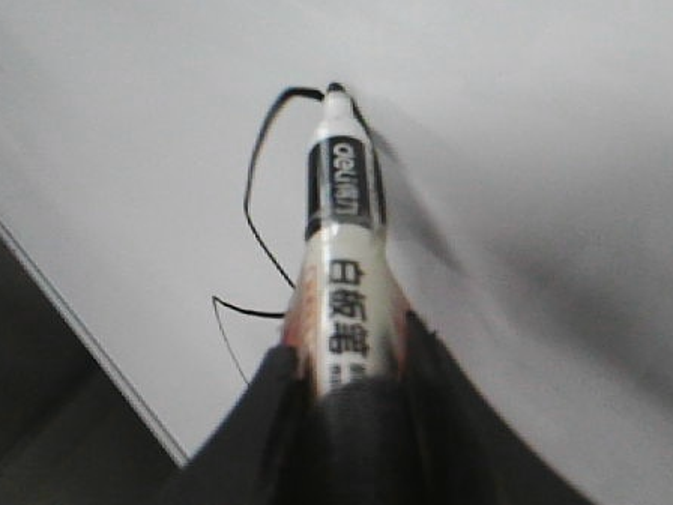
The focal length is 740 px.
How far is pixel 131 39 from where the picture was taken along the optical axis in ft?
0.843

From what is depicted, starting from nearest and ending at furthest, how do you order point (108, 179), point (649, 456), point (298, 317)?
1. point (298, 317)
2. point (649, 456)
3. point (108, 179)

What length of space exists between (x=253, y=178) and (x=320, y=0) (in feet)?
0.248

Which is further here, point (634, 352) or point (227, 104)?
point (227, 104)

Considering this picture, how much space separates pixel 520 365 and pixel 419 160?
5.7 cm

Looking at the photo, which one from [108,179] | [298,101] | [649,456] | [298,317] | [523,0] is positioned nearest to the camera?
[298,317]

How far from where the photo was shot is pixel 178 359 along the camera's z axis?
0.373 meters

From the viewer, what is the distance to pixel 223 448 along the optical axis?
8.4 cm

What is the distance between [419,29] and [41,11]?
0.640 ft

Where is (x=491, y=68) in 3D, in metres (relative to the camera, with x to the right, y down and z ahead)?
(0.033, -0.039, 0.153)

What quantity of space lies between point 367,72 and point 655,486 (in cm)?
11.6

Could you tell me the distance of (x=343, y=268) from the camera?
123mm

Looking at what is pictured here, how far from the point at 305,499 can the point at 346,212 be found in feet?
0.221

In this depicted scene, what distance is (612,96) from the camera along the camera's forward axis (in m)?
0.136

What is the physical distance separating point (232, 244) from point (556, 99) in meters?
0.156

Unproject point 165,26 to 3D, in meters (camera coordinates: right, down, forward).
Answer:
(-0.056, -0.074, 0.238)

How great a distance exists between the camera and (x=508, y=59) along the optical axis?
149 mm

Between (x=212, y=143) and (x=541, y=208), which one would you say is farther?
(x=212, y=143)

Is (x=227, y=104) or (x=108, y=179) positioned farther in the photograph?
(x=108, y=179)

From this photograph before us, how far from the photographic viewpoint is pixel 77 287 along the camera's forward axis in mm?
451

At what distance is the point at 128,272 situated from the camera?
0.367 metres

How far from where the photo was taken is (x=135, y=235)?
336 millimetres

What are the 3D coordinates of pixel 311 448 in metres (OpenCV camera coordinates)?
(-0.003, 0.022, 0.087)
